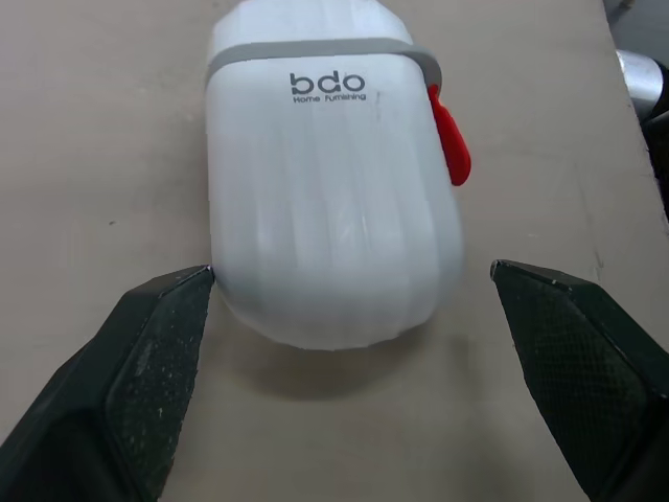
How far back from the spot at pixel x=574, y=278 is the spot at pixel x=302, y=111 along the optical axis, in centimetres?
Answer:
Roughly 2 centimetres.
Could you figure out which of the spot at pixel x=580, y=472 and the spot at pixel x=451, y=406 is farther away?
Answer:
My answer is the spot at pixel x=451, y=406.
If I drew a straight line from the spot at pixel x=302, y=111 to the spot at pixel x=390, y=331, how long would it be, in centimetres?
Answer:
Roughly 6 centimetres.
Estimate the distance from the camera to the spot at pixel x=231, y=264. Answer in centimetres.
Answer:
That's 9 centimetres.
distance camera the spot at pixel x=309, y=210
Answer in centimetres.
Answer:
It's roughly 9 centimetres from the lens.
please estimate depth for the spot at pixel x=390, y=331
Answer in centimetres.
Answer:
Estimated at 9 centimetres.
